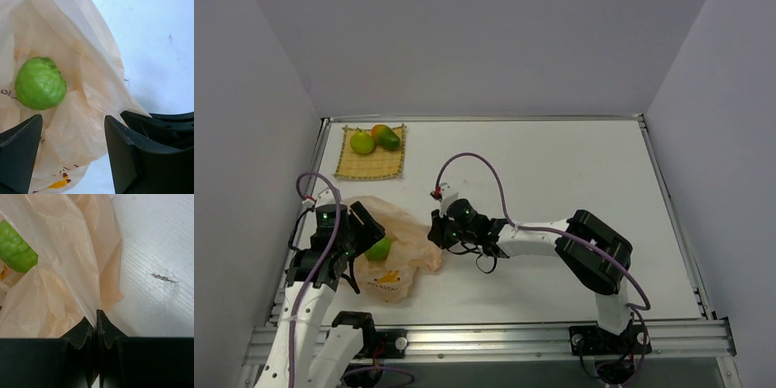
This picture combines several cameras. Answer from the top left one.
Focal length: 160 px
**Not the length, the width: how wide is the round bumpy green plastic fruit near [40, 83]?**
Roughly 6.5 centimeters.

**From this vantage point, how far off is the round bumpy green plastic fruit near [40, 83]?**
That's 19.9 centimeters.

